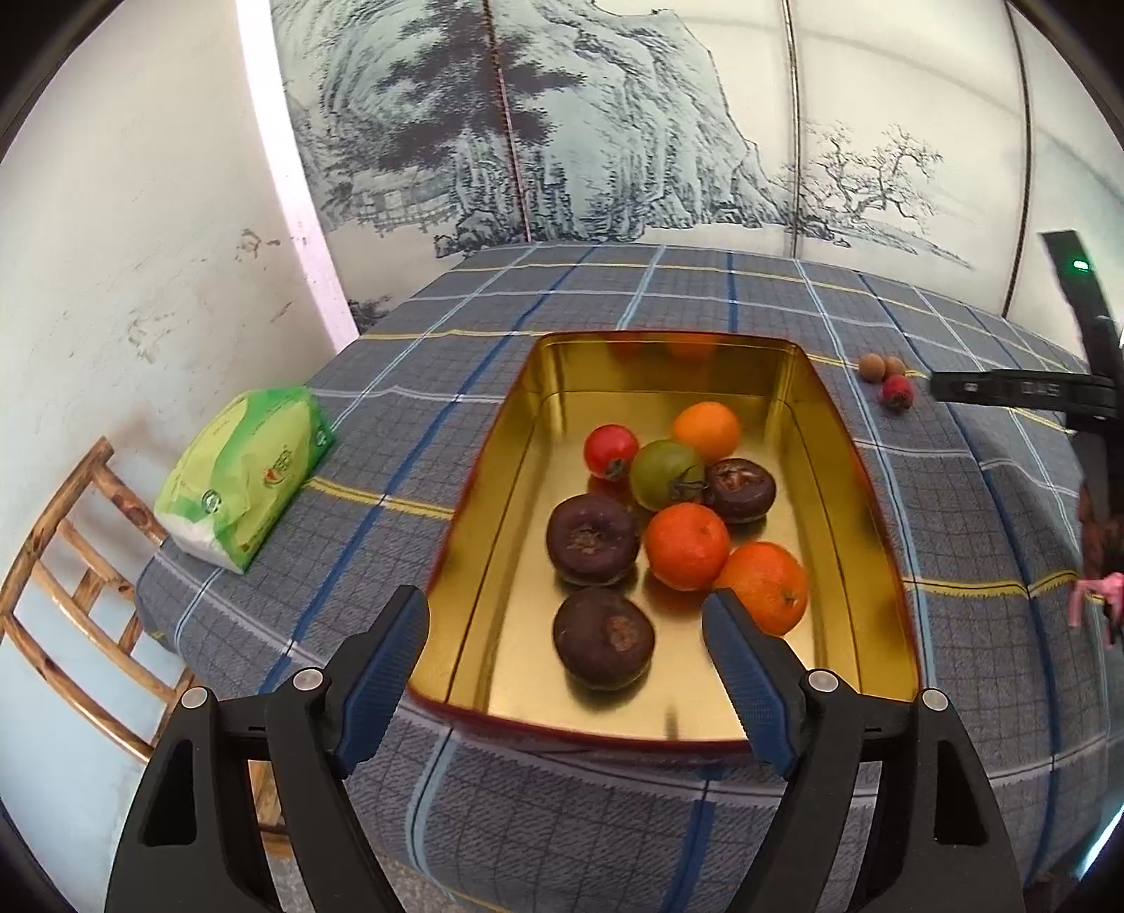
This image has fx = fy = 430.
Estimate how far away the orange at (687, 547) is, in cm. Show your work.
Real size ≈ 3.8 cm
Endpoints: (682, 502), (692, 590)
Size in pixels = √((692 − 682)² + (590 − 502)²) = 89 px
Distance = focal length × real size / size in pixels = 430 × 3.8 / 89 = 18.4 cm
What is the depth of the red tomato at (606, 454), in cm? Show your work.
Real size ≈ 3.0 cm
Endpoints: (596, 475), (622, 425)
Size in pixels = √((622 − 596)² + (475 − 425)²) = 56 px
Distance = focal length × real size / size in pixels = 430 × 3.0 / 56 = 23.0 cm
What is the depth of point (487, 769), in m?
0.140
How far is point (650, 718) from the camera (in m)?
0.149
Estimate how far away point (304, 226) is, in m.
0.762
